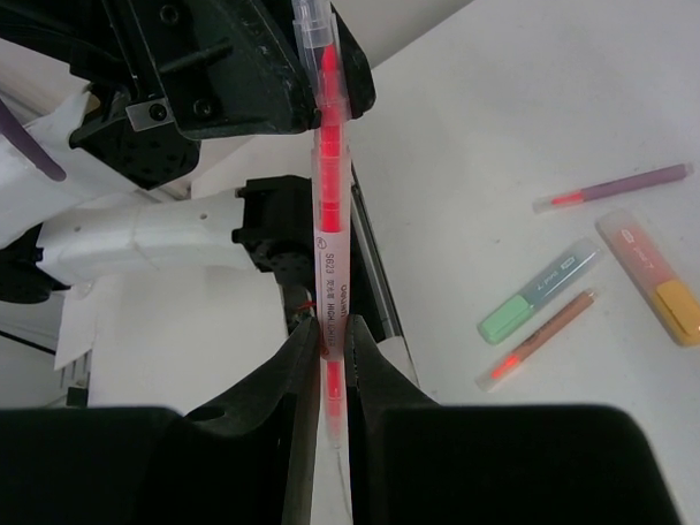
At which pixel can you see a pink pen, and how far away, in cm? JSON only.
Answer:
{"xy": [610, 188], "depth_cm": 38.5}

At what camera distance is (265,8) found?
110 mm

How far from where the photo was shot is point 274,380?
9.1cm

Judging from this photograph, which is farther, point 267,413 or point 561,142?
point 561,142

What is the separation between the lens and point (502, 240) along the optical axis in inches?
16.69

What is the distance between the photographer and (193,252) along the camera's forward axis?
40.4cm

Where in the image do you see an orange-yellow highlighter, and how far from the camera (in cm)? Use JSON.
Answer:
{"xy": [655, 276], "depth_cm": 33.5}

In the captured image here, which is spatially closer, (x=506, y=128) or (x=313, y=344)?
(x=313, y=344)

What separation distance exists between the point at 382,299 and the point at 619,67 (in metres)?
0.317

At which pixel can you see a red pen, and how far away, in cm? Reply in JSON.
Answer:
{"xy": [329, 235], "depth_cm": 12.5}

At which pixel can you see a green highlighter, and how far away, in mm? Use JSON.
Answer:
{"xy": [541, 291], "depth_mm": 377}

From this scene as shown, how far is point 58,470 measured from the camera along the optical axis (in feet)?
0.103

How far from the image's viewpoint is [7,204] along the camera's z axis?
12.89 inches

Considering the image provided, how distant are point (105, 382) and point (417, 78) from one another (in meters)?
0.616

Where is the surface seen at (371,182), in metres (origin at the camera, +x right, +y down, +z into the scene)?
(0.025, -0.095, 0.541)

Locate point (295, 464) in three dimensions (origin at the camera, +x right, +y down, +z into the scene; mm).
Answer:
(-8, 28, 63)

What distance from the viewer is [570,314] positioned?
0.364 m

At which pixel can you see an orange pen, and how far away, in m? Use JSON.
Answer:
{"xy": [541, 339], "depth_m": 0.370}

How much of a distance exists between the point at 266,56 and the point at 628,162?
386 millimetres

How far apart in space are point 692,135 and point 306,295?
0.394 metres

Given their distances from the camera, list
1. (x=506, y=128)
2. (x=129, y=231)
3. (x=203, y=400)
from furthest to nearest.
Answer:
(x=203, y=400) → (x=506, y=128) → (x=129, y=231)

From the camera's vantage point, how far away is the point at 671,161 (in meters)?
0.371
